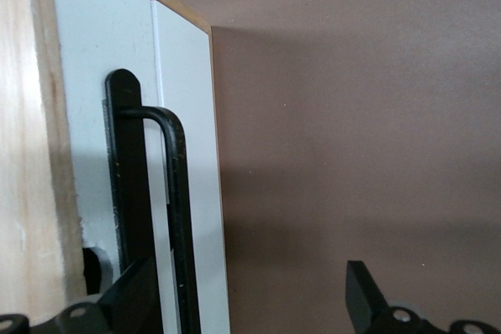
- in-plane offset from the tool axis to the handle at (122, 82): left by 71mm, up by 100mm
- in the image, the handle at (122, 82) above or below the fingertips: above
